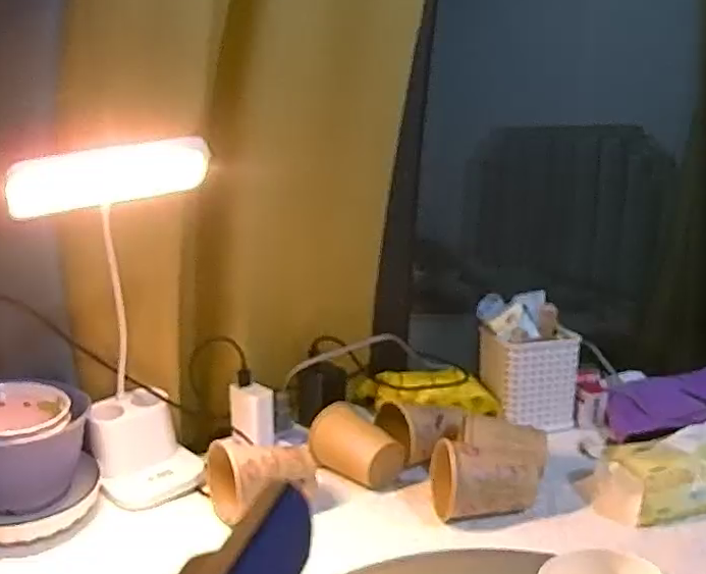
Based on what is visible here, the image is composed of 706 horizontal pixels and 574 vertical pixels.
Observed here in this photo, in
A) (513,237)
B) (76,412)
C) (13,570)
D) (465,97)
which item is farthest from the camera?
(513,237)

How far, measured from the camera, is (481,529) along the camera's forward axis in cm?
50.5

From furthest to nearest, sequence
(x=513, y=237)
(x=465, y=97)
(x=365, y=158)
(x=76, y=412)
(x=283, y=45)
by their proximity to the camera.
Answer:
(x=513, y=237) → (x=465, y=97) → (x=365, y=158) → (x=283, y=45) → (x=76, y=412)

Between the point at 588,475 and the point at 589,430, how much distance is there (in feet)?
0.389

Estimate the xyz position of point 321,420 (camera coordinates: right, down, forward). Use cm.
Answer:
(-3.4, 13.1, 61.6)

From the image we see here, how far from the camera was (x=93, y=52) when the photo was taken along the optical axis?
0.494 metres

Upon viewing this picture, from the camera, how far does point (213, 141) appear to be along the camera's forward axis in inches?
23.70

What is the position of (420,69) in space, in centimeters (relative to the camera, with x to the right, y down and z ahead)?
(7.3, -26.9, 74.2)

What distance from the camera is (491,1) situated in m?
0.793

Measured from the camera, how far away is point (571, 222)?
95.4 cm

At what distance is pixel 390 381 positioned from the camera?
0.706 m

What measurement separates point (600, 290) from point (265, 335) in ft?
2.100

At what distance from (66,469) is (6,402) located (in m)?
0.109

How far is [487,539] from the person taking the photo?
19.13 inches

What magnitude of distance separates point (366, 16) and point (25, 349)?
1.536ft

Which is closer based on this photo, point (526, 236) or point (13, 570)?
point (13, 570)

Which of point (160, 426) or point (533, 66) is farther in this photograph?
point (533, 66)

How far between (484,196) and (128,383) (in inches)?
20.69

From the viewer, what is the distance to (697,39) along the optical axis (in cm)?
107.8

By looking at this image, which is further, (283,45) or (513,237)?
(513,237)

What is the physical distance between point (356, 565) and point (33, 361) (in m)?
0.369

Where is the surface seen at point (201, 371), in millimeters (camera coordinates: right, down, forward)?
(-161, 84, 634)

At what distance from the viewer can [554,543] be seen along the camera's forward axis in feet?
1.552
